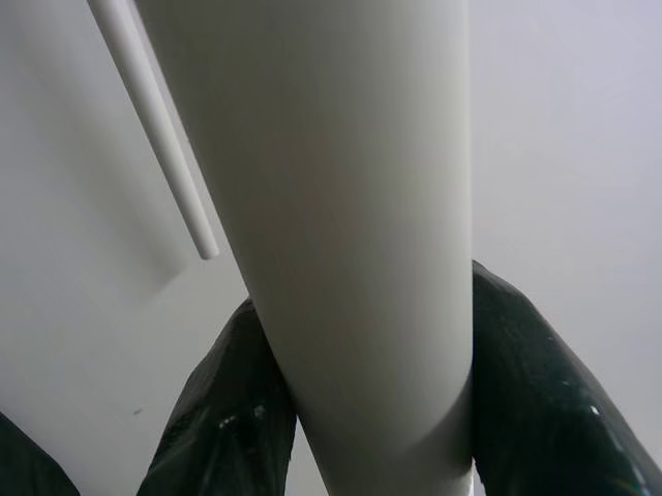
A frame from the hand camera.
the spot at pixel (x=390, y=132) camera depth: 0.052 metres
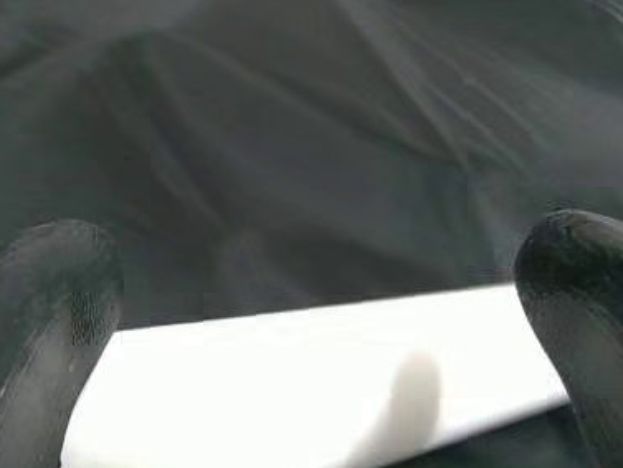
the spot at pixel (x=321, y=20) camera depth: 0.302 metres
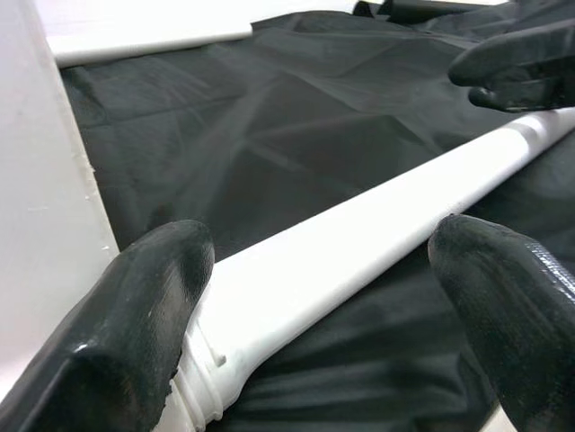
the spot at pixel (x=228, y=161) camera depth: 0.249 metres
